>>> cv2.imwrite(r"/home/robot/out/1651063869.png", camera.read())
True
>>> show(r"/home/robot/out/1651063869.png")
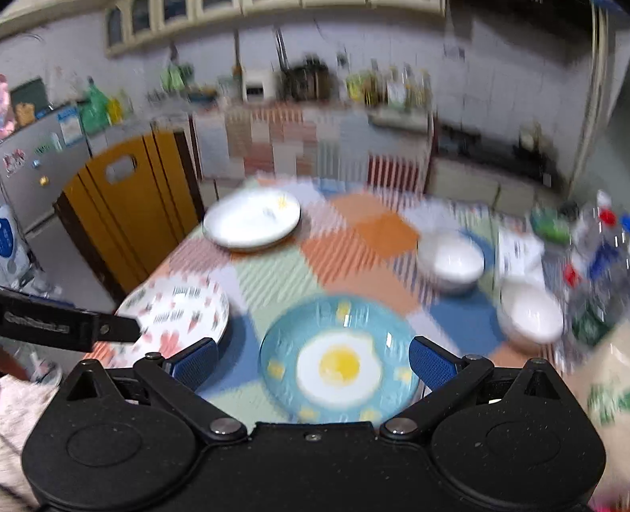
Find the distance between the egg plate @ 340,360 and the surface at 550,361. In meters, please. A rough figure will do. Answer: 0.34 m
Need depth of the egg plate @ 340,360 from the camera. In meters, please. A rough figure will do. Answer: 0.37 m
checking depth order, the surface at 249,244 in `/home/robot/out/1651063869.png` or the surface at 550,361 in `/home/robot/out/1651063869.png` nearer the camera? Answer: the surface at 550,361 in `/home/robot/out/1651063869.png`
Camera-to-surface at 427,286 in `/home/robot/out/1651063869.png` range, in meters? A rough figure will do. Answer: 0.48 m
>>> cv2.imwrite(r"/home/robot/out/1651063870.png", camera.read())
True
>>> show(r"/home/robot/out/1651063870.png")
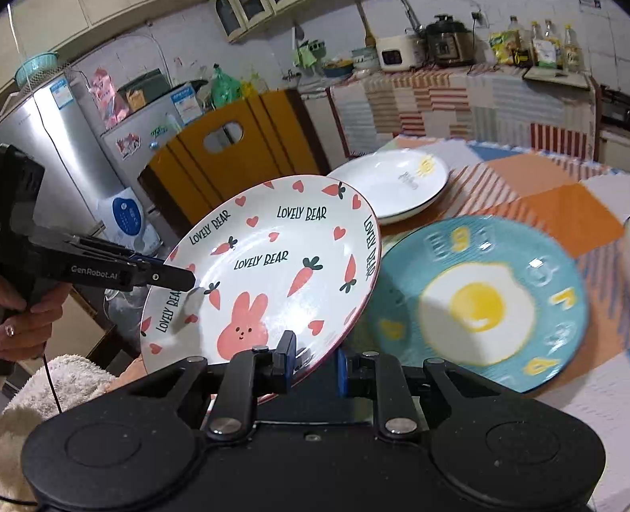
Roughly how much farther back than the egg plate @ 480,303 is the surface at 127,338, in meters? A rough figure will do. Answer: 0.90 m
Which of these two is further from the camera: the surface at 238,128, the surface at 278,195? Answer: the surface at 238,128
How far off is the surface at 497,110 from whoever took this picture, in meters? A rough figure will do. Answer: 0.94 m
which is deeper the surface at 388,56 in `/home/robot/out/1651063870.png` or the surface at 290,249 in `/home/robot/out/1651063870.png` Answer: the surface at 388,56 in `/home/robot/out/1651063870.png`
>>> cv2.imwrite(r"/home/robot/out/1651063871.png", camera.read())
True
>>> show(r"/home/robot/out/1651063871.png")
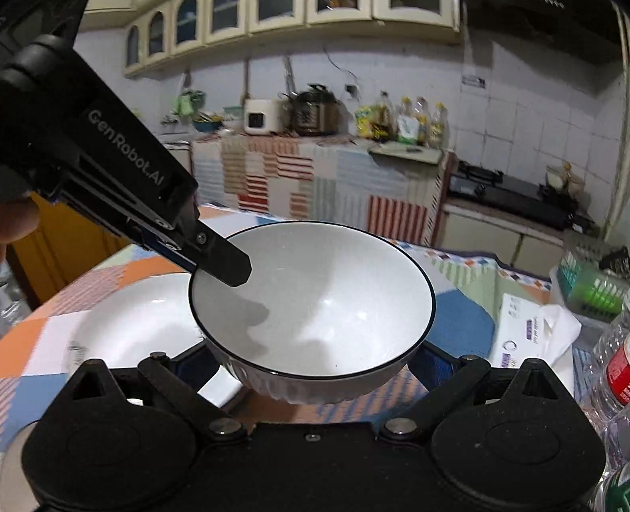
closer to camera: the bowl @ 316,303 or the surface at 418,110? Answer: the bowl @ 316,303
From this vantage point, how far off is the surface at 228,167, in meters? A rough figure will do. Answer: 1.50 m
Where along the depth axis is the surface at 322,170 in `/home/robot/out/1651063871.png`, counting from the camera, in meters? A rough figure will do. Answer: 1.28 m
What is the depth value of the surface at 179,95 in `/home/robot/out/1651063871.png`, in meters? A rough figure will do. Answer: 1.90 m
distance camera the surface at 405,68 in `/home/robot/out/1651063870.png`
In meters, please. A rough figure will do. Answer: 1.26 m
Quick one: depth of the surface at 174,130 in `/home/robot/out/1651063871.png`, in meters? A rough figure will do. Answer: 2.13 m
